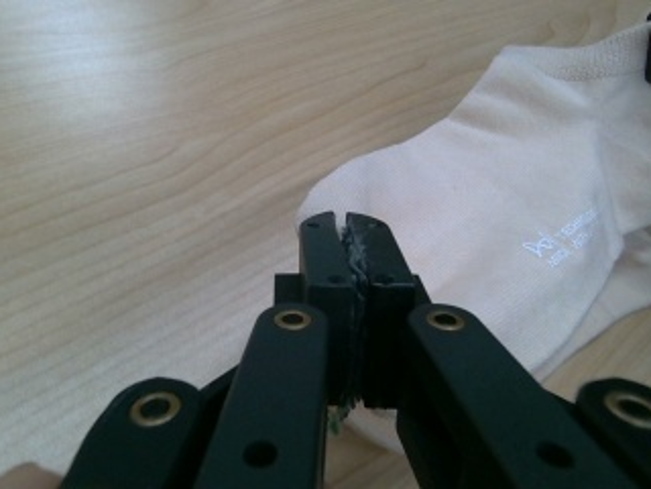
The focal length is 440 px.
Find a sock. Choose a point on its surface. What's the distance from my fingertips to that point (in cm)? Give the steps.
Where the fingertips would meet: at (336, 252), depth: about 11.2 cm
Sock: at (517, 198), depth: about 14.4 cm
Forward = object depth - fingertip depth = 14.4 - 11.2 = 3.2 cm
Right of the fingertips: about 6.2 cm
Down from the fingertips: about -1.7 cm
Distance = sqrt(forward^2 + right^2 + down^2) = sqrt(3.2^2 + 6.2^2 + (-1.7)^2) = 7.2 cm
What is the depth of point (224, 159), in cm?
18.7
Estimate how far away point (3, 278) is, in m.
0.142
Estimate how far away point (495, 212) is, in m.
0.139
